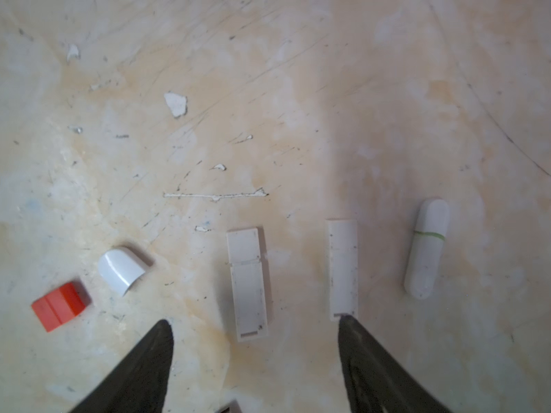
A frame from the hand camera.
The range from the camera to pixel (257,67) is 13 centimetres.
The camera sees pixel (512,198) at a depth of 18 centimetres.
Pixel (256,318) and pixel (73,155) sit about 13 centimetres from each other.
